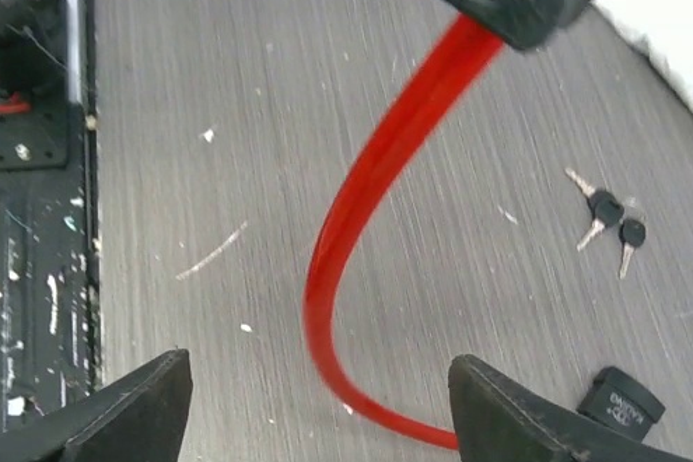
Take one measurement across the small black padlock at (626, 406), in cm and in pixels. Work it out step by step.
Real span ≈ 5.9 cm
Edges: (593, 387), (656, 423)
Span in the image = √((656 − 593)² + (423 − 387)²) = 73 px
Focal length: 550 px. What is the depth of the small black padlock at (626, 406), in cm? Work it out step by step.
Distance = focal length × real span ÷ span in the image = 550 × 5.9 ÷ 73 = 44.5 cm
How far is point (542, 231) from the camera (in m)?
0.524
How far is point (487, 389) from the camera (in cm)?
11.7
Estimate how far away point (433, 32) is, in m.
0.585
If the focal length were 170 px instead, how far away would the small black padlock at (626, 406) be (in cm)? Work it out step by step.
Distance = focal length × real span ÷ span in the image = 170 × 5.9 ÷ 73 = 13.7 cm
